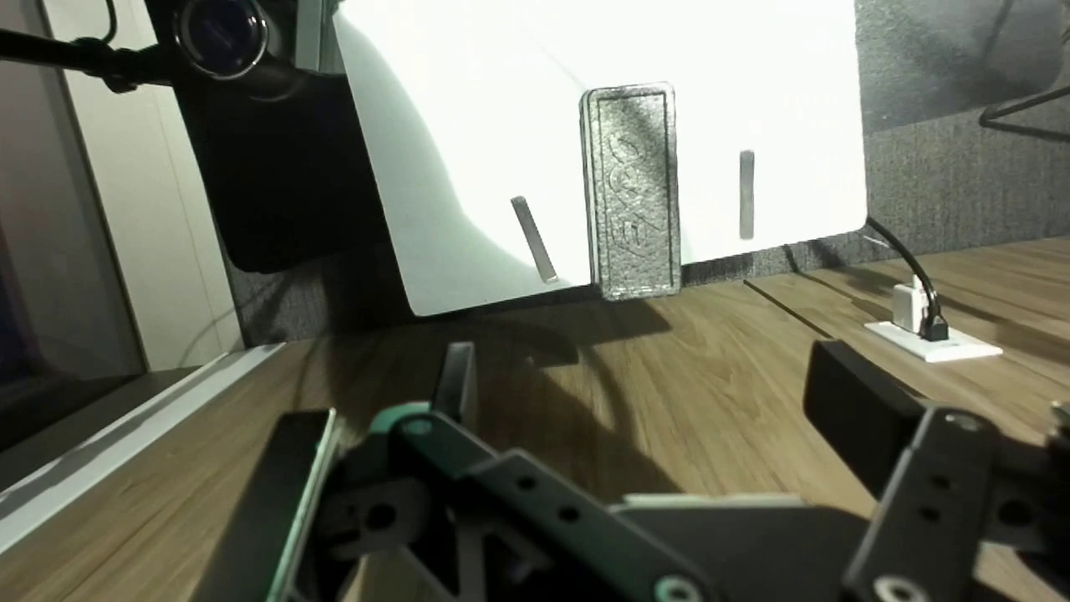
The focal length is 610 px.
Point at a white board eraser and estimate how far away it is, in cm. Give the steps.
Location: (634, 197)
Opposite edges: (626, 85), (637, 298)
Apparent size = sqrt((637 - 626)^2 + (298 - 85)^2) = 213 px
Real size: about 12.4 cm
Depth = focal length * real size / apparent size = 610 * 12.4 / 213 = 35.5 cm
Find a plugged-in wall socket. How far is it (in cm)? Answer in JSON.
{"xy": [932, 340], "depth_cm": 74.3}
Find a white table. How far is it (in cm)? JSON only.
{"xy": [468, 109], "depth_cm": 38.4}
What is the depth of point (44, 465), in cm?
80.6
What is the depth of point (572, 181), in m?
0.390
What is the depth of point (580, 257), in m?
0.400
